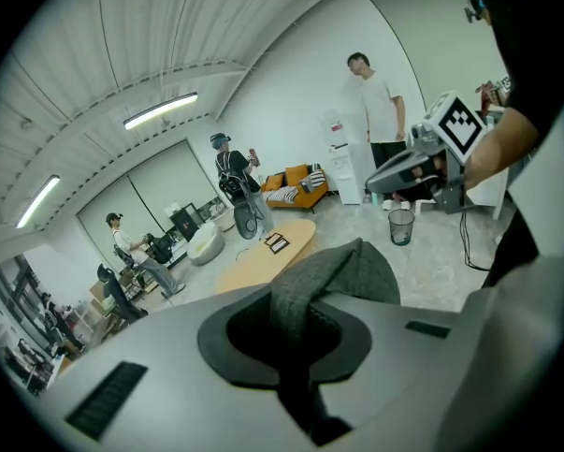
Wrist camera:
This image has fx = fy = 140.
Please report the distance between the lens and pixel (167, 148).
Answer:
244.6 cm
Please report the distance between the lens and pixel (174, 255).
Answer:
275.2 cm
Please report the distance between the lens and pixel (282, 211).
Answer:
265.6 cm
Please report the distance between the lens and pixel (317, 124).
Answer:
165.3 cm
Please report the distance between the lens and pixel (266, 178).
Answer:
319.2 cm
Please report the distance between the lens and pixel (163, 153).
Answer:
242.5 cm
